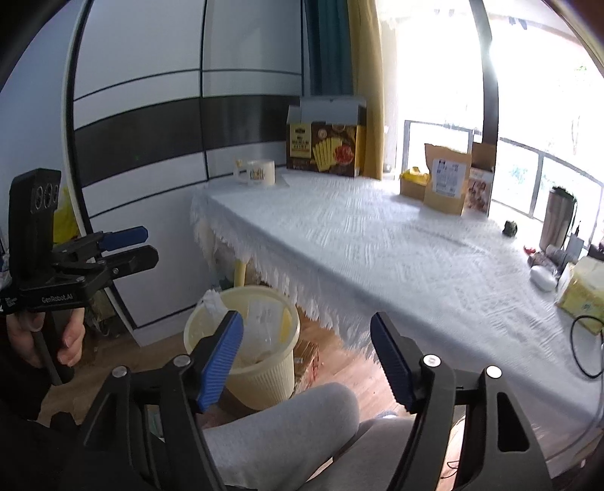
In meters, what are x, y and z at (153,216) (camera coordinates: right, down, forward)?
(-0.623, -0.147, 0.795)

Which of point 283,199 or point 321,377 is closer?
point 283,199

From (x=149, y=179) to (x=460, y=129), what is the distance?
8.382 feet

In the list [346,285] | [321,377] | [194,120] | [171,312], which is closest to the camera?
[346,285]

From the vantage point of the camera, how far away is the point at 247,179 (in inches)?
29.66

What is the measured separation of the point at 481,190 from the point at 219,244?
3.274ft

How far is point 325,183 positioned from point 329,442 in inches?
29.61

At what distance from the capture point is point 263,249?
48.6 cm

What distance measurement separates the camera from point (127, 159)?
2.068ft

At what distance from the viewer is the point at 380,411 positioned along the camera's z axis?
29.49 inches

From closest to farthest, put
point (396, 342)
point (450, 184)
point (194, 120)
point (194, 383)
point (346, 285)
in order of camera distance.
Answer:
point (194, 383)
point (396, 342)
point (346, 285)
point (450, 184)
point (194, 120)

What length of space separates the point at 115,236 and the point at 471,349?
16.00 inches

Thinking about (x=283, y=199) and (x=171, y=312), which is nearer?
(x=283, y=199)

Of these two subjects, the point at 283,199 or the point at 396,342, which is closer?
the point at 396,342

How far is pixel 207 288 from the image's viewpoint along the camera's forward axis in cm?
110.5

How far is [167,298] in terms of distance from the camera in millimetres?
969

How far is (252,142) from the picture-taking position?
968 millimetres

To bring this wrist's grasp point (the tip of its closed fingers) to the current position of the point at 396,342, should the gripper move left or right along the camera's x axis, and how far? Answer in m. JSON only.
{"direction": "right", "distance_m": 0.036}

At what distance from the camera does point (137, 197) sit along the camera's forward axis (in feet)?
2.358

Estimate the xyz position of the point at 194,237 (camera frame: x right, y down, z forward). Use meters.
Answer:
(-0.499, -0.072, 0.960)

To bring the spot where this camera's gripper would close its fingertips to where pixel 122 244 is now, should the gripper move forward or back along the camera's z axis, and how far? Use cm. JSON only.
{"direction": "forward", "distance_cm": 5.9}

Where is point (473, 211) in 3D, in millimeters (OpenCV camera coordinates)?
(506, -124, 556)

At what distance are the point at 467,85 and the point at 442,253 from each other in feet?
7.908

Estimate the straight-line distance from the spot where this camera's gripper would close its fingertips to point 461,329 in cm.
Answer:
21.1

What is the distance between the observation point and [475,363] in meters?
0.188

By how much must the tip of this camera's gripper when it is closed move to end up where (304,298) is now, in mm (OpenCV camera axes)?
(-3, 47, 288)

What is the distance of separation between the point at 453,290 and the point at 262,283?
79.0 centimetres
